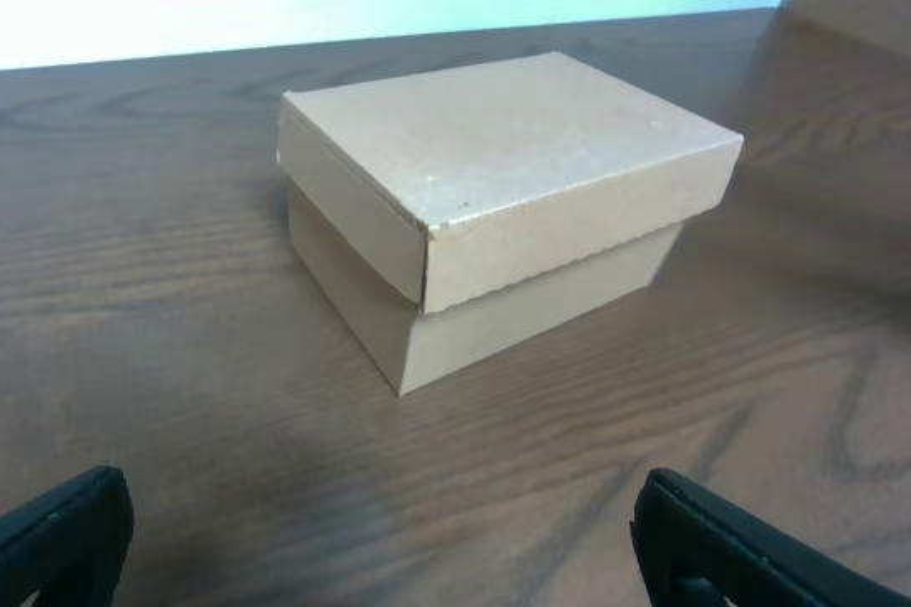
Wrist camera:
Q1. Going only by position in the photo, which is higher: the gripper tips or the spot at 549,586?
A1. In the photo, the gripper tips appear higher than the spot at 549,586.

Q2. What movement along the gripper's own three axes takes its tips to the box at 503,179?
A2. It's 5.2cm right, 1.9cm up and 15.5cm forward.

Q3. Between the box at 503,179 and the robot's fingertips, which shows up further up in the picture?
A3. The box at 503,179 is further up in the picture.

